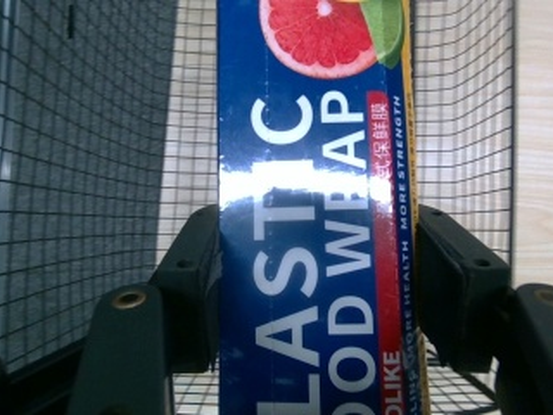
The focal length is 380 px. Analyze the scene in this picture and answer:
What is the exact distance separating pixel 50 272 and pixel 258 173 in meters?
0.902

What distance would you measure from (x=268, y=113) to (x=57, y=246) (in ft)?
2.923

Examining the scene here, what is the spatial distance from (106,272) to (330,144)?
85.3 cm

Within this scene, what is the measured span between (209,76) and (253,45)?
29.4 cm

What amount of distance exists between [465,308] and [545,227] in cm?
34.4

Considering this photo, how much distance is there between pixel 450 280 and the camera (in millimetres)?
72

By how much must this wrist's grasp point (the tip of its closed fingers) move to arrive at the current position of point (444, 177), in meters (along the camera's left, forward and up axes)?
(-0.145, 0.230, 0.035)

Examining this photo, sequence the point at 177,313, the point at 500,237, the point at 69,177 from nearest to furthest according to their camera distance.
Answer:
the point at 177,313 < the point at 500,237 < the point at 69,177

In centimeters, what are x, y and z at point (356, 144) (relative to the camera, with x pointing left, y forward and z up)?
(-1.7, 8.0, 1.3)

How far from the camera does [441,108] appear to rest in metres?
0.345

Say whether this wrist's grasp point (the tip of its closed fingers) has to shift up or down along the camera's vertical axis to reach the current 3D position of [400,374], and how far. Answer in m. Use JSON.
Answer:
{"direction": "down", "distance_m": 0.026}

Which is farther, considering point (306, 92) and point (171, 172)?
point (171, 172)

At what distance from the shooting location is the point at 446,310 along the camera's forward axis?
74 mm

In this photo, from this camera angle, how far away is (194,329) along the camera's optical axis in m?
0.071

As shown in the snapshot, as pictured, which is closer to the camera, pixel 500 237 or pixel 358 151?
pixel 358 151

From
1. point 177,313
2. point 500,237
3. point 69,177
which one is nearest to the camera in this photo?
point 177,313

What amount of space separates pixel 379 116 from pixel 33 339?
3.110 feet

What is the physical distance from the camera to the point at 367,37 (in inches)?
3.21

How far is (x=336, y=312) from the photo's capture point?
3.03 inches

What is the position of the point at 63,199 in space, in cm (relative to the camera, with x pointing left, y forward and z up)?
(47.1, 82.6, 1.7)

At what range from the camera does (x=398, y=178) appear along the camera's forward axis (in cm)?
7.9

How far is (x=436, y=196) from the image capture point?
34.3 cm

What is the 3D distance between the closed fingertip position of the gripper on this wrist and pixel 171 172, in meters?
0.267

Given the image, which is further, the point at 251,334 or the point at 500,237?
the point at 500,237

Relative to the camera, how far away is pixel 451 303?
72 mm

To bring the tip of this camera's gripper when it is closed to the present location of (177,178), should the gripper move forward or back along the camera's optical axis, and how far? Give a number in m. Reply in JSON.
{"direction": "forward", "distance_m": 0.240}

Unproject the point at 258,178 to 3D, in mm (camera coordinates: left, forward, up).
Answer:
(4, 80, 6)
